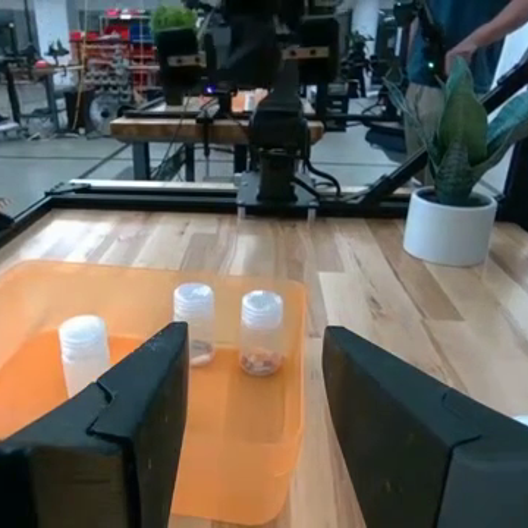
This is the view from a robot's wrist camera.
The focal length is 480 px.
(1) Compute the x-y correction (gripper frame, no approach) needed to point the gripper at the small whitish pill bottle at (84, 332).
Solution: 10.4 cm left; 9.8 cm down
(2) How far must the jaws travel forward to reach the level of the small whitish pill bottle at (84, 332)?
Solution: 19.6 cm
